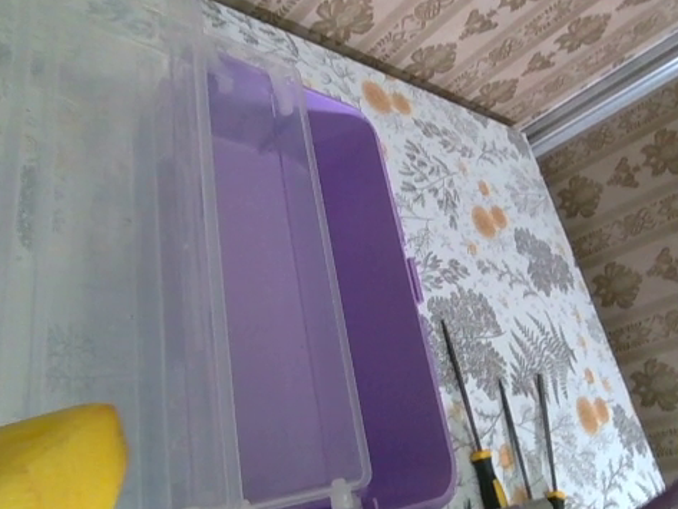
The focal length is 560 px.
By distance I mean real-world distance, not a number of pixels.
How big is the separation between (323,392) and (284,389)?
97 mm

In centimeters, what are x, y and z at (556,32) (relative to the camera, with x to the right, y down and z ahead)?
(26.1, -26.7, 63.5)

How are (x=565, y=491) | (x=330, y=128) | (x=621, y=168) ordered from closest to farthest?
(x=330, y=128) → (x=565, y=491) → (x=621, y=168)

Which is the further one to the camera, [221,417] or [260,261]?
[260,261]

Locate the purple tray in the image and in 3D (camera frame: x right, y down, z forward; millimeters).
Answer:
(373, 310), at (23, 37, 375)

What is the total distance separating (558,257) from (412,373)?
1.458 feet

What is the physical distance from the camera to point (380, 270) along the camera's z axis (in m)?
0.375

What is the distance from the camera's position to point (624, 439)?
626mm

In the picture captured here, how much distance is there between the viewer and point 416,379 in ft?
1.115

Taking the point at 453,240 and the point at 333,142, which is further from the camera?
the point at 453,240

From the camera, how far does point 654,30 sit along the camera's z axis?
67.2cm

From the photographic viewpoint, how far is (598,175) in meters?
0.783

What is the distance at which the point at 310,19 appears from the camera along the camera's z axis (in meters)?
0.535

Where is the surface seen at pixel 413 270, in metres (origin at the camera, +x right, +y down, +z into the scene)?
(0.049, 0.010, 0.363)

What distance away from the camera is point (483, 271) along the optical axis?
0.569 metres

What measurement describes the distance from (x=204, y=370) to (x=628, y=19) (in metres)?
0.683

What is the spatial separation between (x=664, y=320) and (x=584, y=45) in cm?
37.6

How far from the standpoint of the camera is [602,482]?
22.04 inches
